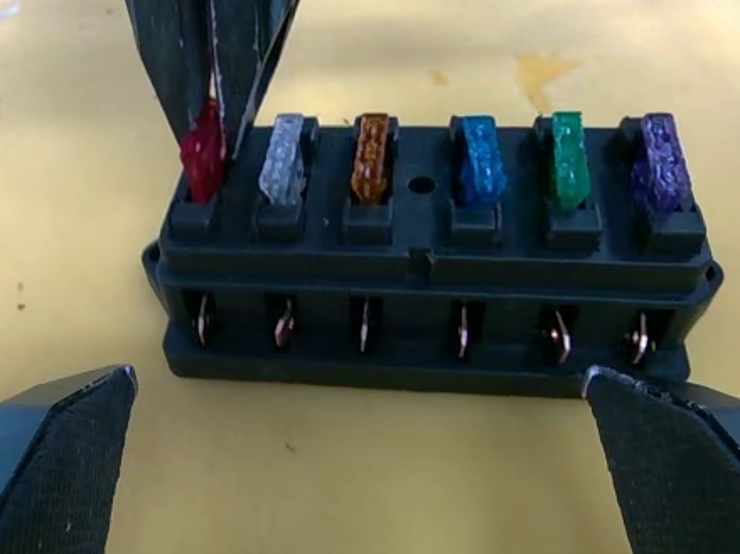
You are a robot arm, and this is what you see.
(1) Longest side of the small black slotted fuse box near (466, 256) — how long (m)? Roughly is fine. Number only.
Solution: 0.10
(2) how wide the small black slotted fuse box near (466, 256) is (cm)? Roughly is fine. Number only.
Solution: 5
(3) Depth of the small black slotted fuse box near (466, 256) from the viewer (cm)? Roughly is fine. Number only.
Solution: 11
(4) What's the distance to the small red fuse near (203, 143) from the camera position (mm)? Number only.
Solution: 110
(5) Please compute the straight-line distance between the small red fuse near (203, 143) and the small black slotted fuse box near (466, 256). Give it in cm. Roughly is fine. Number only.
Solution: 5
